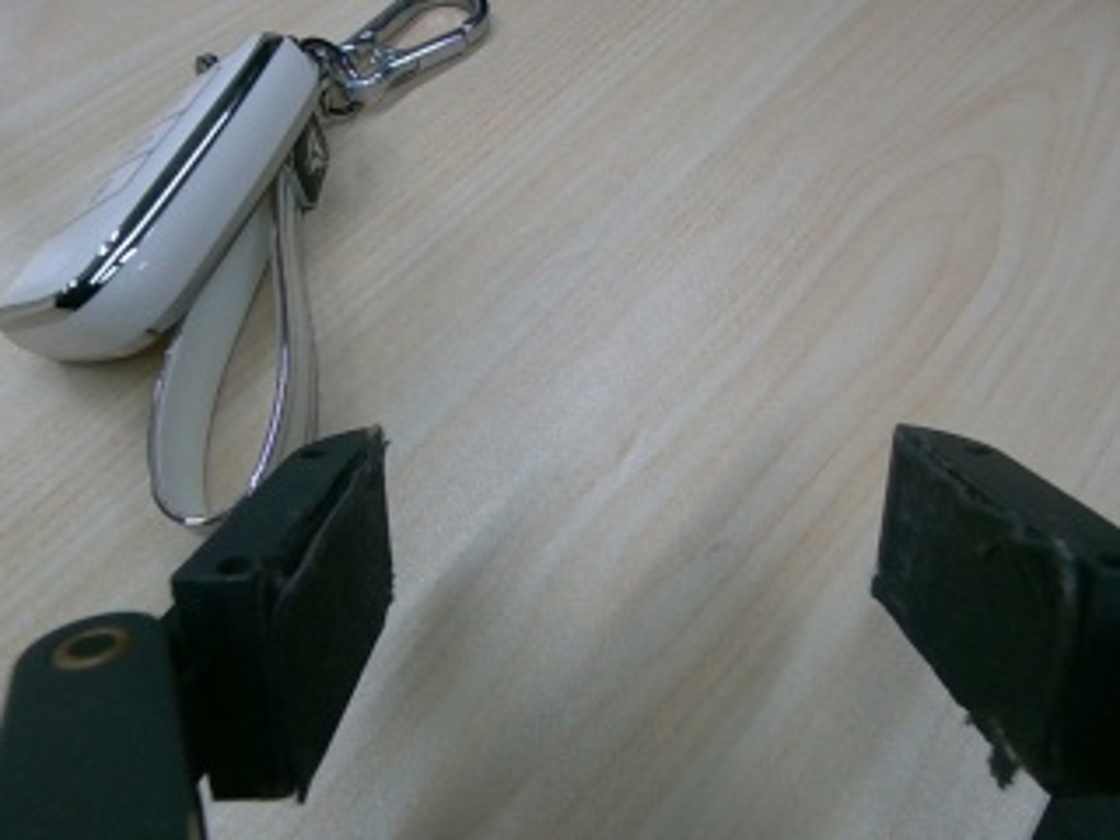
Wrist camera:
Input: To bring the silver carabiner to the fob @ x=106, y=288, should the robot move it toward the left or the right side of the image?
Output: left
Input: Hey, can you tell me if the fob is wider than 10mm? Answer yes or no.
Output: yes
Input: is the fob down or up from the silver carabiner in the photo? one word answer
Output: down
